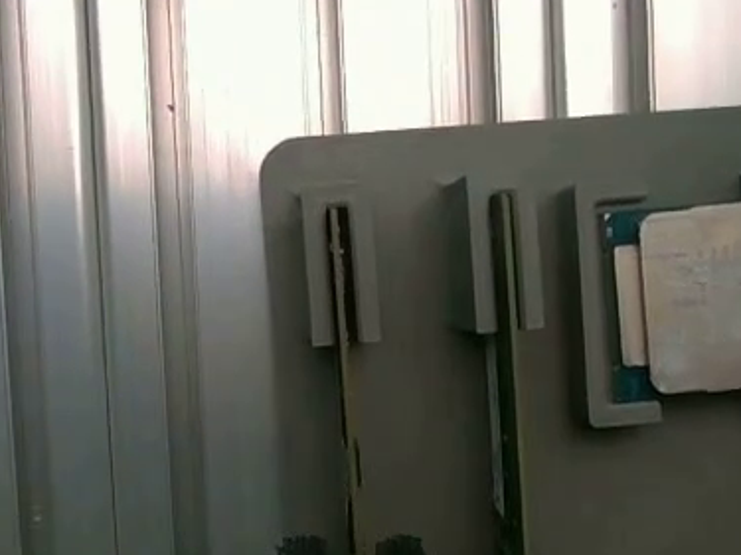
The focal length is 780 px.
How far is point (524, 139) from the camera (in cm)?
19.5
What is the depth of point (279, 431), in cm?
19.9
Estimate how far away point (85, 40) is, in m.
0.20
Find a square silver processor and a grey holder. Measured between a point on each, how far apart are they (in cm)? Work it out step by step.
Square silver processor: pixel (710, 297), depth ~ 18.1 cm
Grey holder: pixel (694, 550), depth ~ 19.8 cm
Gap across the image ~ 6.5 cm
Depth gap = 19.8 - 18.1 = 1.7 cm
Total distance = sqrt(gap across the image**2 + depth gap**2) = sqrt(6.5**2 + 1.7**2) = 6.7 cm
